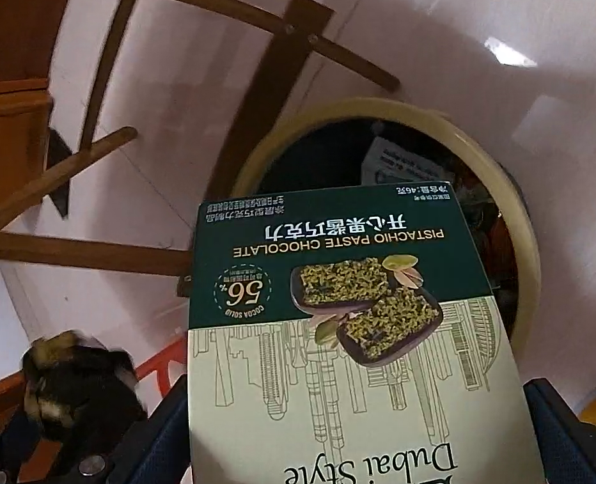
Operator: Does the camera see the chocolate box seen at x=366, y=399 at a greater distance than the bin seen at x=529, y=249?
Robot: No.
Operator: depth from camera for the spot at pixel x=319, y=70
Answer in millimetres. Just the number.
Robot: 591
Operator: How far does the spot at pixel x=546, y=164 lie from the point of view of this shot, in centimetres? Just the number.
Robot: 43.1
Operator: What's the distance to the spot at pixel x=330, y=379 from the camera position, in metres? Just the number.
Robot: 0.105
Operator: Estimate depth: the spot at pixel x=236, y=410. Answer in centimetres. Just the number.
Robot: 10.0
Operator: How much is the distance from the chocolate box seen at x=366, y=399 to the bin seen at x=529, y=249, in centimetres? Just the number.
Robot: 17.8
